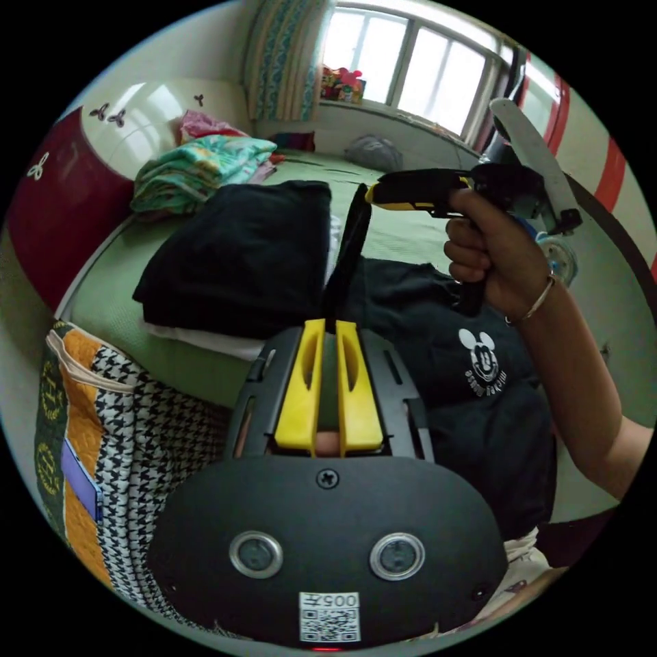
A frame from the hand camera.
nearer to lens (the spot at (465, 277) / the spot at (374, 306)) ... The spot at (465, 277).
the spot at (475, 407) observed depth ... 30.3 centimeters.
camera range to the spot at (308, 471) ... 4.8 centimeters.
